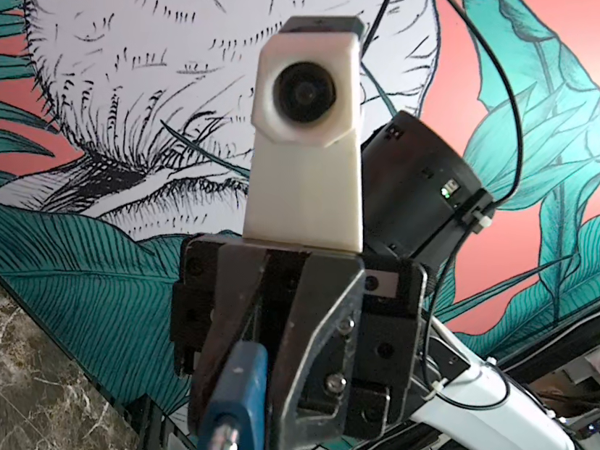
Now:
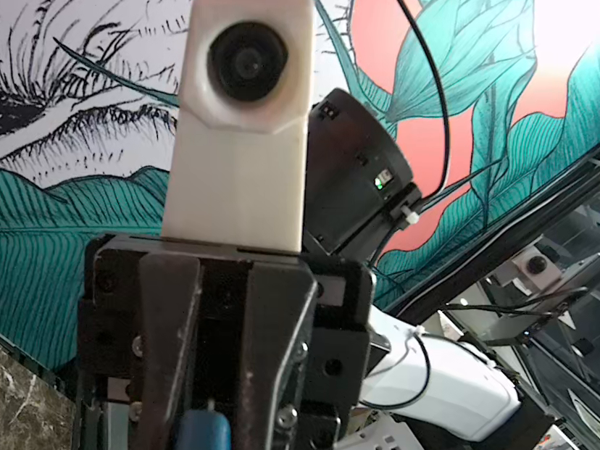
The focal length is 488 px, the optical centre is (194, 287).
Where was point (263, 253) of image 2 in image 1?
moved
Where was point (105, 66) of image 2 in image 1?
[199, 144]
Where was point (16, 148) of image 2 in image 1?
[118, 206]
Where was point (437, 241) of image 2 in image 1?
[503, 329]
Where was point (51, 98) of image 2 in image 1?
[152, 168]
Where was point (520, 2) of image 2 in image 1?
[588, 111]
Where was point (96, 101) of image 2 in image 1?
[189, 172]
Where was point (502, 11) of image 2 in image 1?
[569, 119]
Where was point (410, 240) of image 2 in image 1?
[475, 326]
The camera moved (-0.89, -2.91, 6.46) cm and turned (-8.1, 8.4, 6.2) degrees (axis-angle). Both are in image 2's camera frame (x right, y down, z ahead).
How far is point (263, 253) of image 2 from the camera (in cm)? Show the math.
In image 1: it moved, so can't triangulate
Depth ~ 16.7 cm
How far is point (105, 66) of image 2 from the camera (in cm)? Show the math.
In image 1: (199, 144)
Lens distortion: small, but non-square pixels can throw off triangulation
Depth ~ 52.7 cm
